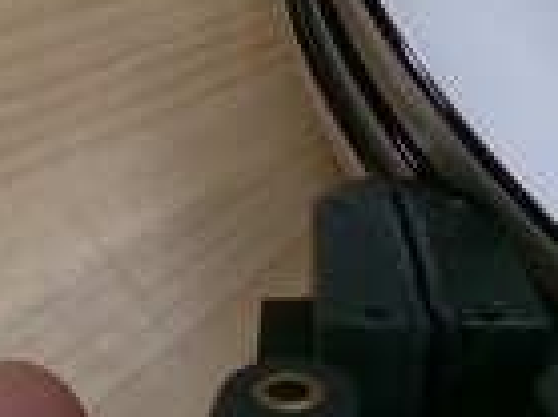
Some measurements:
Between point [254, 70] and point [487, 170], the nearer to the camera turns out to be point [487, 170].
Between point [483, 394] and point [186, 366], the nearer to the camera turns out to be point [483, 394].
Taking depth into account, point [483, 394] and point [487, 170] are 2.5 cm apart.
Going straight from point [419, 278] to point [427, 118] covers 1.9 cm.
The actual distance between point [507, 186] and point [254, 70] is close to 7.8 cm.
